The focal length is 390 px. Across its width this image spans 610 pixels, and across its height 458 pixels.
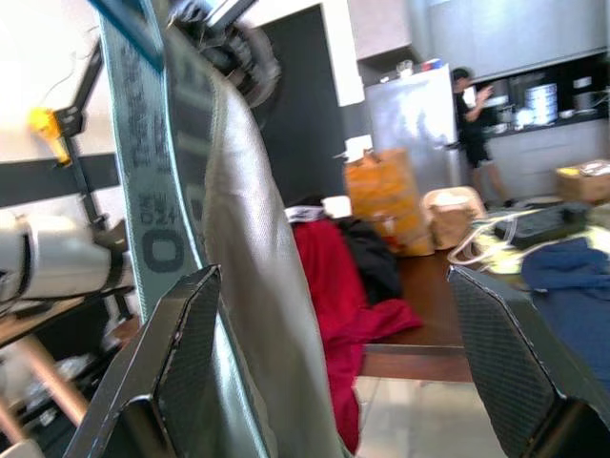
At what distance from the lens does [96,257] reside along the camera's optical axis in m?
0.317

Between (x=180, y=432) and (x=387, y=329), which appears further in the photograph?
(x=387, y=329)

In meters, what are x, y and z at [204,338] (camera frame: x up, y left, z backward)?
(-0.027, 0.023, -0.089)

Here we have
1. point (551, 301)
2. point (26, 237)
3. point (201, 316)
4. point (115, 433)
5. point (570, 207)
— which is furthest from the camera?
point (570, 207)

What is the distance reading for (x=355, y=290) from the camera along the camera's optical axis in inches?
26.55

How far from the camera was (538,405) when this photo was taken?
6.8 cm

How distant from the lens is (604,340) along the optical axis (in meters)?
0.491

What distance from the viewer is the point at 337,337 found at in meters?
0.620

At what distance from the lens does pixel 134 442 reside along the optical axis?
0.212 feet

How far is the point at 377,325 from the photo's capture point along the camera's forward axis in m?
0.620

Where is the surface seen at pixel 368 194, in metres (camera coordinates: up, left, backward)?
(0.063, -0.149, -0.914)

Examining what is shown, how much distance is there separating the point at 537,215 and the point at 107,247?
853 millimetres

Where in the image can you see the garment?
[248,239]

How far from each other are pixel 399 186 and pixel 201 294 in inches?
33.30

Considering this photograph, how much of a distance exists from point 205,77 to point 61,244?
196 mm

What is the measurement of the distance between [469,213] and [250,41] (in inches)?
31.90

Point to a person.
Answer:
(474, 106)

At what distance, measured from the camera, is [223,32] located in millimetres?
224

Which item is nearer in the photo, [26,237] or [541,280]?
[26,237]
